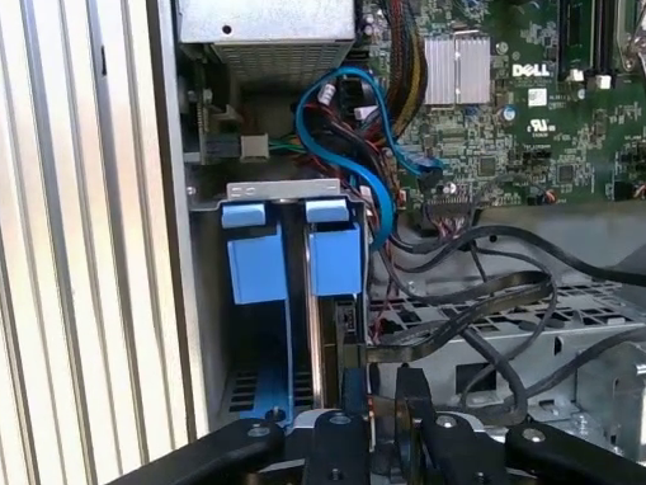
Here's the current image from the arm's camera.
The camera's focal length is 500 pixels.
[request] Give me the range from the camera to the green motherboard at <545, 86>. Answer in mm.
[reply] Approx. 330 millimetres.
[request] Give me the range from the camera to point <263, 475>. Answer in mm.
[reply] Approx. 102 millimetres.
[request] Give me the range from the camera to point <39, 170>. Answer in mm.
[reply] Approx. 338 millimetres.
